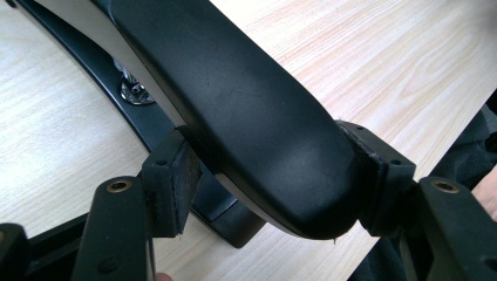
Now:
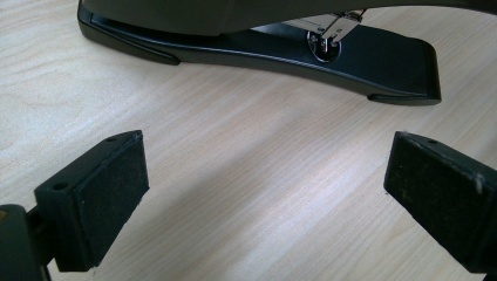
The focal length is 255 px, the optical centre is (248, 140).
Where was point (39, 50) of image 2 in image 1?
out of view
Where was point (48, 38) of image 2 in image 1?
out of view
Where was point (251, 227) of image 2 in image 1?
hidden
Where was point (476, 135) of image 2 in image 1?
[379, 106]
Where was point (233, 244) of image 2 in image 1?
hidden
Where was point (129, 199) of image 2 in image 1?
on the gripper
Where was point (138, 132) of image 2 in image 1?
on the gripper
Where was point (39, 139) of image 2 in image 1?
out of view
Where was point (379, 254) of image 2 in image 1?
hidden
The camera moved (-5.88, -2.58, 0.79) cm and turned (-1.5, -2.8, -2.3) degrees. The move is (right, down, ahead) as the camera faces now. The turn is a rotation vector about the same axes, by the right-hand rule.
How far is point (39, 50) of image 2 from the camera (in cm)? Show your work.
Same point in image 1: out of view, so can't triangulate
Depth ~ 12.9 cm
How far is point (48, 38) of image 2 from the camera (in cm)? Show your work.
Same point in image 1: out of view, so can't triangulate
Depth ~ 13.1 cm
